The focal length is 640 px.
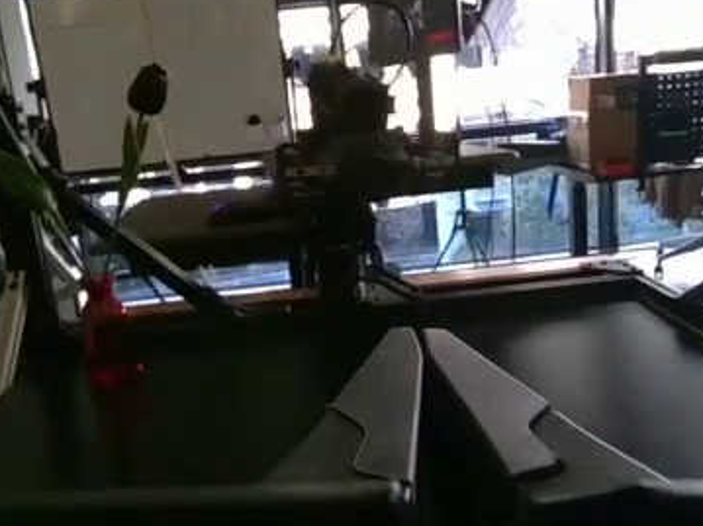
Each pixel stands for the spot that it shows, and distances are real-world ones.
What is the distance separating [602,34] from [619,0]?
219mm

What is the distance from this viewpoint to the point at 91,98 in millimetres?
3287

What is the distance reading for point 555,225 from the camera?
3.444 meters

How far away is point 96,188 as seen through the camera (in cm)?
342.8

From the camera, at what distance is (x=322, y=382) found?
24.63 inches

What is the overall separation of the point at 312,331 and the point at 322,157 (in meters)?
0.251

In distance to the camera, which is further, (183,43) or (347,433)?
(183,43)

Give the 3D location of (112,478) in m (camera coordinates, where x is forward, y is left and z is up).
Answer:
(0.491, 0.181, -0.164)

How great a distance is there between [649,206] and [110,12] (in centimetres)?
307.4

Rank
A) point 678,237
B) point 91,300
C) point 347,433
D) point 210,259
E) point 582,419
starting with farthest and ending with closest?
point 678,237
point 210,259
point 91,300
point 582,419
point 347,433

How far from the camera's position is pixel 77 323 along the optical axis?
0.798 metres

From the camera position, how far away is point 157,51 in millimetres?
3255

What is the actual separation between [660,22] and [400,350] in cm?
425.5

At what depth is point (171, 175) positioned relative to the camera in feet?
11.347

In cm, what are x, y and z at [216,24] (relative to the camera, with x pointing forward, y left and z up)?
(326.9, 69.6, 123.6)

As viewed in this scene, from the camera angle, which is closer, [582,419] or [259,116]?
[582,419]

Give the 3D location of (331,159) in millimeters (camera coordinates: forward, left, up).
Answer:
(587, 18, 96)

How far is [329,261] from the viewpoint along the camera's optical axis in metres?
0.761

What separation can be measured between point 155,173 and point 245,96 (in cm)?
63.7

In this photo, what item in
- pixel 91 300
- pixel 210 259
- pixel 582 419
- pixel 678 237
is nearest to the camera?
pixel 582 419

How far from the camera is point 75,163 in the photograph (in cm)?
335.6

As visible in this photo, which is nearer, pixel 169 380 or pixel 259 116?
pixel 169 380
